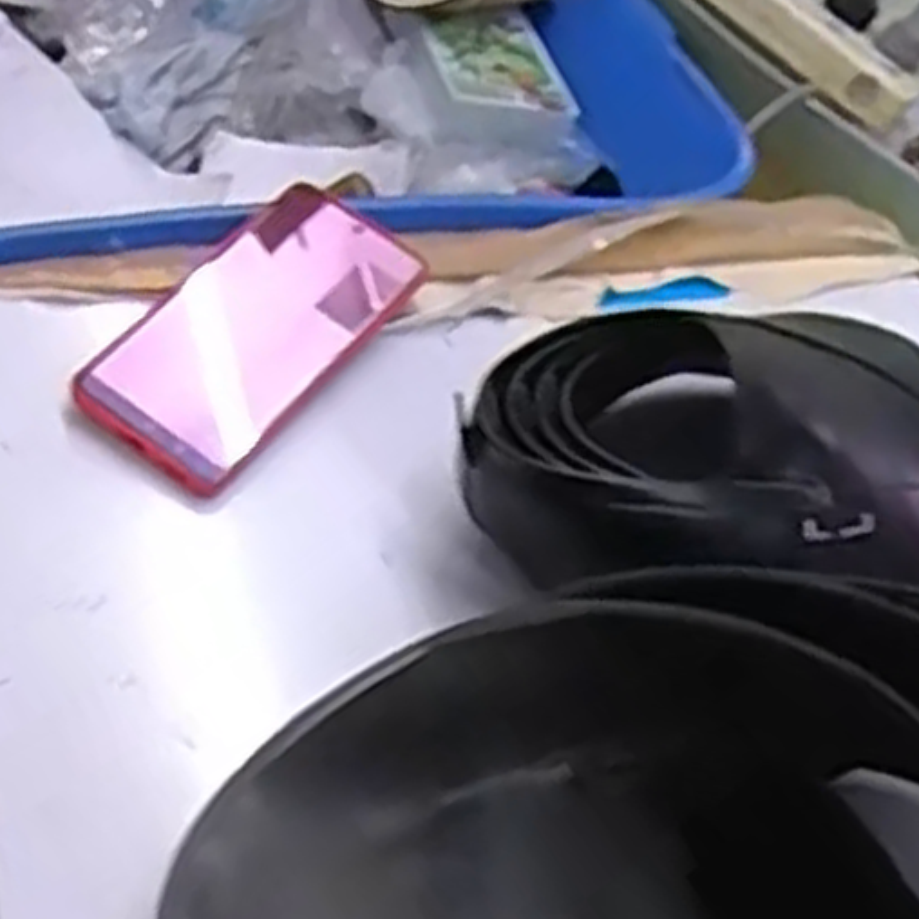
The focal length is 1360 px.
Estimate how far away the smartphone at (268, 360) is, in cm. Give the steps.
Edge pixels: (363, 217), (132, 448)
Real span across the view ≈ 14.2 cm
Span in pixels = sqrt((363 - 132)^2 + (448 - 217)^2) = 327 px
Distance = focal length * real span / span in pixels = 1360 * 14.2 / 327 = 59.1 cm
